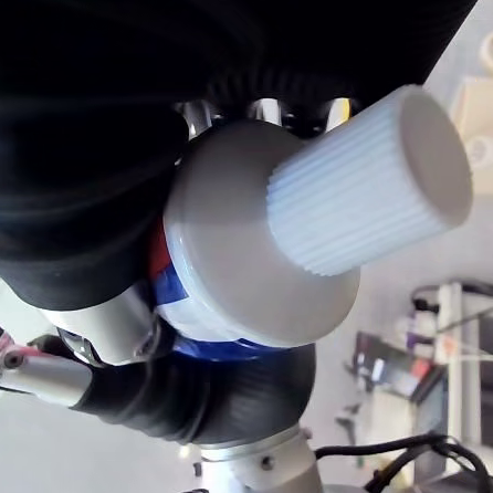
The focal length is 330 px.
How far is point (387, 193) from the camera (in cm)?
6.7
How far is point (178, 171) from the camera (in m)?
0.077
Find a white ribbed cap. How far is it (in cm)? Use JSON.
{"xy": [370, 181], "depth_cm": 6.8}
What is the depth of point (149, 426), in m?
0.173
